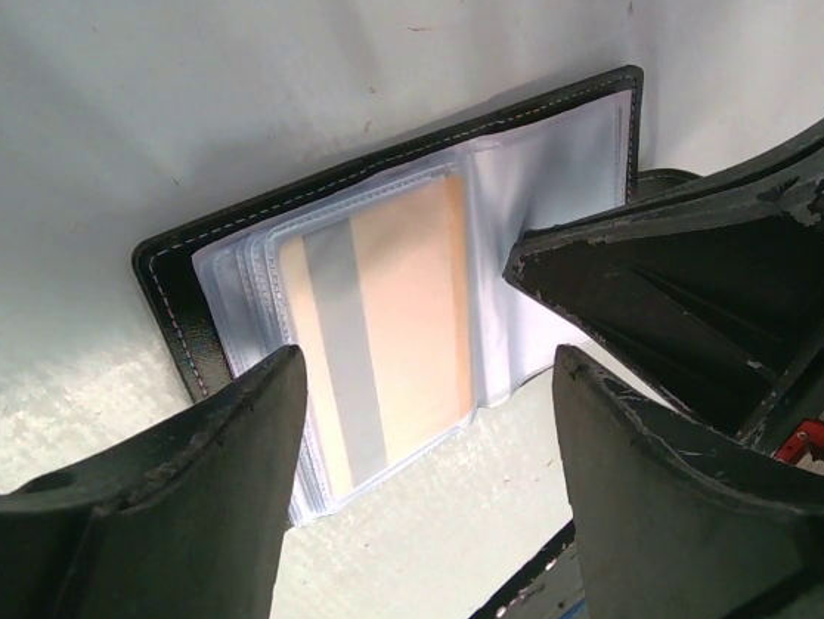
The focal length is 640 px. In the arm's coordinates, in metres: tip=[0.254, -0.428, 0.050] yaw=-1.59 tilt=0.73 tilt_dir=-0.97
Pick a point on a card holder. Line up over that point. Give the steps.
Card holder: pixel (346, 266)
Where the gripper would land: (356, 302)
Offset right in the picture ~ -0.002 m
Offset up in the picture ~ 0.012 m
Picture right, in the arm's axes = (cos(yaw), sin(yaw)) = (cos(-1.59), sin(-1.59)) = (-0.019, -1.000)
Picture up, in the arm's axes = (-sin(yaw), cos(yaw)) = (1.000, -0.019)
Move = offset right * picture right + offset up * picture up = -0.002 * (-0.019, -1.000) + 0.012 * (1.000, -0.019) = (0.012, 0.002) m
Target = tip + move = (0.254, -0.428) + (0.012, 0.002) = (0.266, -0.426) m
Length of the move = sqrt(0.012**2 + 0.002**2) = 0.012 m
Already lined up (within 0.02 m)? 0.012 < 0.02, so yes
